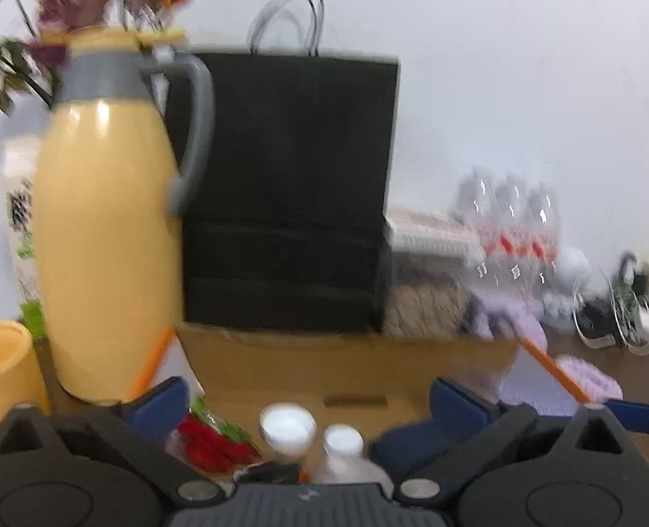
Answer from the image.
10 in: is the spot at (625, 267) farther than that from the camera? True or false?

true

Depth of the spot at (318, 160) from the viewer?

0.388 m

